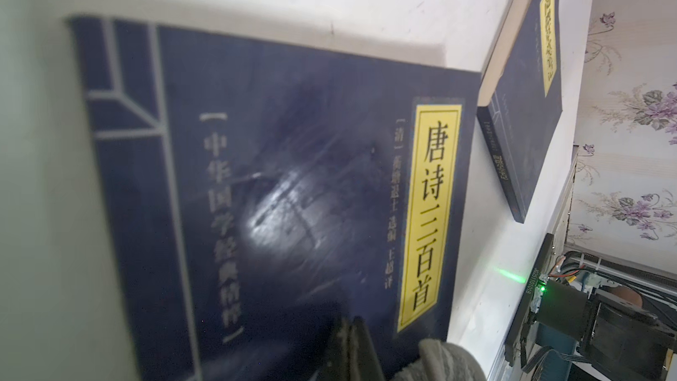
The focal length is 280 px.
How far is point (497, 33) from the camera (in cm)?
15.6
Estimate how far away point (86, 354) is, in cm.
4.9
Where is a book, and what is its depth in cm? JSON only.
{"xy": [284, 160], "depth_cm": 6.8}
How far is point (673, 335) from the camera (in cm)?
33.1
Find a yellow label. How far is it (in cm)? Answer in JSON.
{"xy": [436, 127], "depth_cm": 11.0}
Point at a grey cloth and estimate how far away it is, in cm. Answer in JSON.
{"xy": [448, 367], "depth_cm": 13.4}
